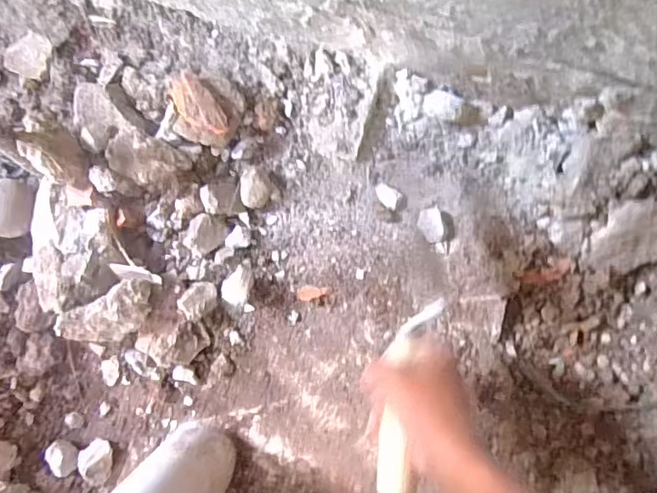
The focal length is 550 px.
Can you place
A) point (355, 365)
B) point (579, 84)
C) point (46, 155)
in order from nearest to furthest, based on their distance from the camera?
point (579, 84)
point (46, 155)
point (355, 365)

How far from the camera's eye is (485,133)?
0.586m

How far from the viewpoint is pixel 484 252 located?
0.582m

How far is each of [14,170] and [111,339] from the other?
244 millimetres

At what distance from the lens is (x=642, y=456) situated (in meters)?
0.587

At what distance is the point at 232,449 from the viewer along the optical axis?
1.992ft

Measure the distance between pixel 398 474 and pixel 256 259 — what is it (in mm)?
282

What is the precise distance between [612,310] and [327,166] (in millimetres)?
362

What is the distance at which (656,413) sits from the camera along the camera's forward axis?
59.9 centimetres

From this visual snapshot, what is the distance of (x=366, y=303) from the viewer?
1.994 feet

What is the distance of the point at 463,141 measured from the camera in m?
0.581

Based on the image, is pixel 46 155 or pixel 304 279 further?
pixel 304 279

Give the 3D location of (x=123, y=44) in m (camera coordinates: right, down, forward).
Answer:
(-0.234, -0.230, 0.617)

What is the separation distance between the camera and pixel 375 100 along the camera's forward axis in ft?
1.917

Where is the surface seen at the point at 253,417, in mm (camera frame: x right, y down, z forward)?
(-86, 197, 618)

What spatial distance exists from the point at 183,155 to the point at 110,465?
1.188ft

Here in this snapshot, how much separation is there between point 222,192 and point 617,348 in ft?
1.550

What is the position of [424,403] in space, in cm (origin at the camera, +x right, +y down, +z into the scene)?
(7.3, 12.0, 41.8)

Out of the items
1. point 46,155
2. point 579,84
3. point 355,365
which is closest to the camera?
point 579,84

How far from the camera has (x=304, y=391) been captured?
612 millimetres

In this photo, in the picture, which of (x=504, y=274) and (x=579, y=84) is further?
(x=504, y=274)

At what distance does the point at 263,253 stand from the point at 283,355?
4.68 inches
